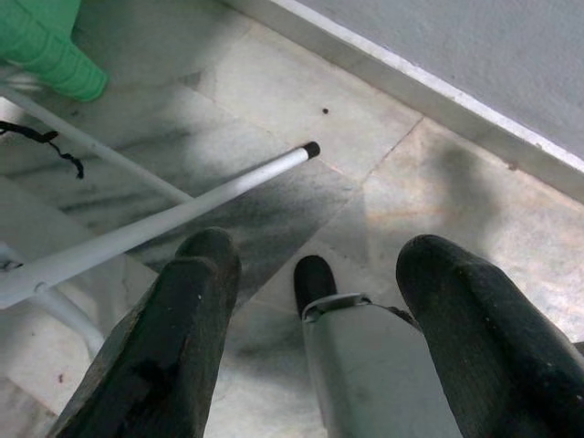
### What is the distance between the camera and the floor at (301, 109), in centimetres? Roughly is fine.
67 cm

### Is the camera more than 3.4 cm away from pixel (510, 338)?
Yes

### Measure the straight-line distance from the floor at (301, 109) to pixel (419, 99). In centimetres, please. Roughly is fine.
20 cm

